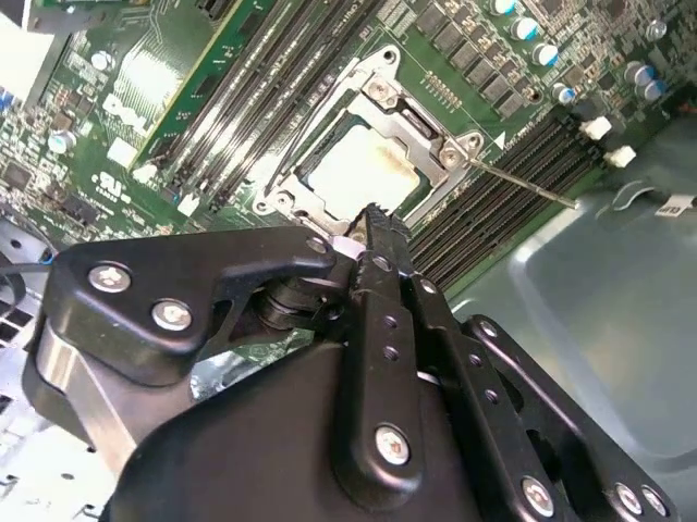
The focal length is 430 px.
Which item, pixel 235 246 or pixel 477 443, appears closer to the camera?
pixel 477 443

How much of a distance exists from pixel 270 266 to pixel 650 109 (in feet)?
0.656

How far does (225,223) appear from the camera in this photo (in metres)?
0.227

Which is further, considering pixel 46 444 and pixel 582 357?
pixel 46 444

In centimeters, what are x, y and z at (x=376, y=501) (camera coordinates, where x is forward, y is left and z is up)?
(5.8, -0.4, -3.3)

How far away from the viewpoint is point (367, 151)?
7.86 inches

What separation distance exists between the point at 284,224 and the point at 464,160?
96 millimetres

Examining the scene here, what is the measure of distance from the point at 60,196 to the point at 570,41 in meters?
0.251

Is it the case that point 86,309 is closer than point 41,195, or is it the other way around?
point 86,309

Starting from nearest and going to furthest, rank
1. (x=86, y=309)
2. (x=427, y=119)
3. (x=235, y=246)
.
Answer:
(x=86, y=309), (x=235, y=246), (x=427, y=119)

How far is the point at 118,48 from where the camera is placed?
0.598ft

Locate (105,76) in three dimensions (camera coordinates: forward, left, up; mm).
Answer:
(188, 106, 80)

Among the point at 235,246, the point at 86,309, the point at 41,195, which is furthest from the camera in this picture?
the point at 41,195

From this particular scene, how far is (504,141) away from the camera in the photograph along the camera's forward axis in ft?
0.671

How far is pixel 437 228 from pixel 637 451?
0.128 meters

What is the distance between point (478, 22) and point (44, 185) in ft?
0.719

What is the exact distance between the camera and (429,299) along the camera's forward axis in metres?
0.118

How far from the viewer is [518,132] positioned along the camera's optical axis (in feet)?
0.663

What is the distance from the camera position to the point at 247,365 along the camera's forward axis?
30.4 centimetres

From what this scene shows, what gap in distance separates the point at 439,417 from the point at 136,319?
5.6 cm

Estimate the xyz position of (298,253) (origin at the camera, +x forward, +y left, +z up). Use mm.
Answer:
(105, 12, 1)

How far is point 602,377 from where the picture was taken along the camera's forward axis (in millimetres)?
160

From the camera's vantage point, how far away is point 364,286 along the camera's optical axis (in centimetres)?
10.6
